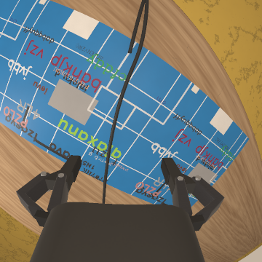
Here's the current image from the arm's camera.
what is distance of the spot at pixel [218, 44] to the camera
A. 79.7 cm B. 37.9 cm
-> A
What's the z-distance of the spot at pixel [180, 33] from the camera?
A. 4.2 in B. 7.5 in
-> B
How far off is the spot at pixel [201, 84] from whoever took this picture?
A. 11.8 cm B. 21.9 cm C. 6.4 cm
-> B
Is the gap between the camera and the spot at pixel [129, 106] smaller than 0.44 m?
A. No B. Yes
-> B
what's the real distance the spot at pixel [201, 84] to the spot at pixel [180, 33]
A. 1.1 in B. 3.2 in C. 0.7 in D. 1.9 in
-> B
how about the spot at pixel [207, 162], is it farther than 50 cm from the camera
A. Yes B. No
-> B
